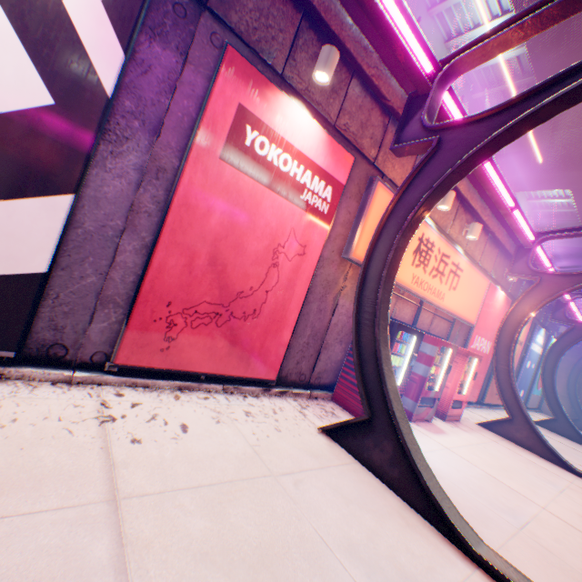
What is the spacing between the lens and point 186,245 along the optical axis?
3.88m

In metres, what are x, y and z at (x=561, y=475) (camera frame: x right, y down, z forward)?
(6.31, 4.30, 6.79)

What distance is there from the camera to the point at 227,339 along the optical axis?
4535mm

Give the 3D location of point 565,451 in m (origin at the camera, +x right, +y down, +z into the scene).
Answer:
(9.04, 5.29, 9.59)

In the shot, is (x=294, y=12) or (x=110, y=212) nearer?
(x=110, y=212)

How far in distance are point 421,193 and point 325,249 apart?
74.0 inches

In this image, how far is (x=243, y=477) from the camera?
2.87 meters

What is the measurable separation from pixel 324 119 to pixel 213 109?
2050 millimetres

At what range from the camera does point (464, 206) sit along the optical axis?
820cm

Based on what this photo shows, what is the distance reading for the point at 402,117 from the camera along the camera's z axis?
5023mm

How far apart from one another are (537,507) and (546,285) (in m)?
6.55

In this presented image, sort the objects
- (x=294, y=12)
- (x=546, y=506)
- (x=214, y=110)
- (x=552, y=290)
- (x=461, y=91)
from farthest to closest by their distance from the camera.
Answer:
(x=461, y=91)
(x=552, y=290)
(x=546, y=506)
(x=294, y=12)
(x=214, y=110)

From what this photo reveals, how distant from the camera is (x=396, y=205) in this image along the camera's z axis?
4695 mm

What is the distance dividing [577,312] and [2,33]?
22704 millimetres

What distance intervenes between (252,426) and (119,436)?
5.42 ft

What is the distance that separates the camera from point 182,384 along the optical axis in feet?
13.9

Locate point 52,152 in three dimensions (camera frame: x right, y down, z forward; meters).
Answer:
(-2.40, -1.40, 2.93)

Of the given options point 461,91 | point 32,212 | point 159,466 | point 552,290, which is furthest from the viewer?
point 461,91

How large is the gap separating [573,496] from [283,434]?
6.19m

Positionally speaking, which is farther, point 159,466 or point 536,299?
point 536,299

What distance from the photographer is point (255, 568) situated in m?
2.01

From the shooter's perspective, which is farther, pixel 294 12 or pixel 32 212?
pixel 294 12

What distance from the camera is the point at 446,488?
4141 mm
